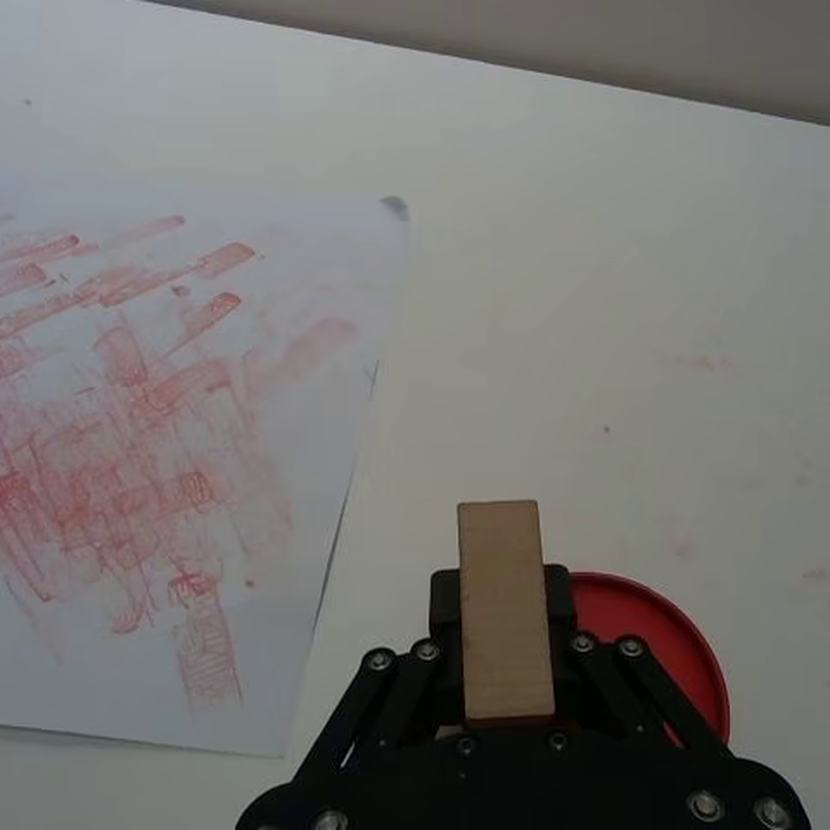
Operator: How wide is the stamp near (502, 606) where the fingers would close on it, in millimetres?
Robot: 18 millimetres
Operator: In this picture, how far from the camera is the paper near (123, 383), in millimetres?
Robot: 215 millimetres
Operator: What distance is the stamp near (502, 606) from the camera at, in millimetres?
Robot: 142 millimetres
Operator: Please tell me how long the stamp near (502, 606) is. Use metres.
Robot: 0.045 metres
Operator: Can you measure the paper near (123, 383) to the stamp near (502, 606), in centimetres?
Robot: 14.8 centimetres
